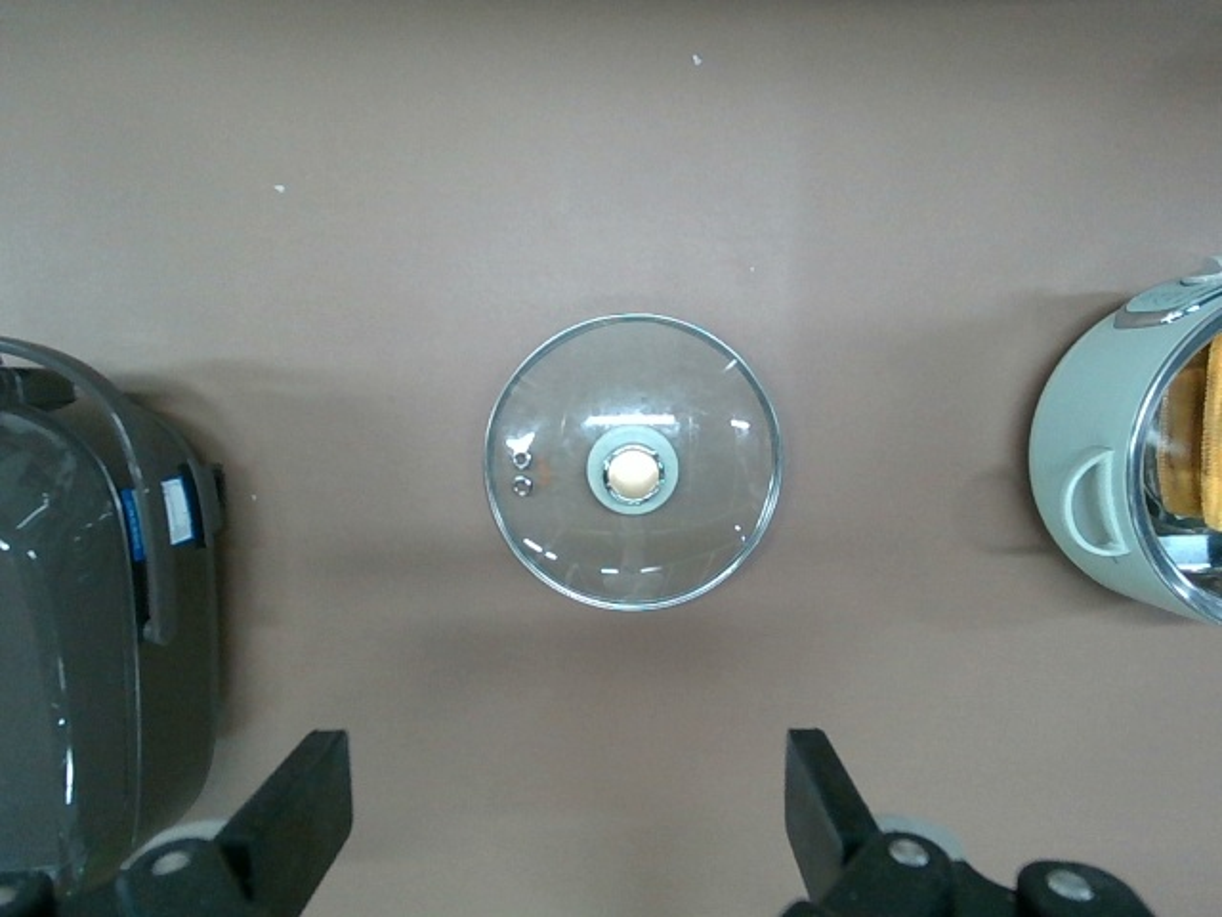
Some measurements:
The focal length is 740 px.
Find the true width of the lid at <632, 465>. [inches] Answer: 9.5 in.
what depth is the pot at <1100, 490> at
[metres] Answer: 0.491 m.
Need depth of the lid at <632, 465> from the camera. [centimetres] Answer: 54.6 cm.
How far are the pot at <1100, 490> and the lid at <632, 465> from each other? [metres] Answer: 0.317 m.
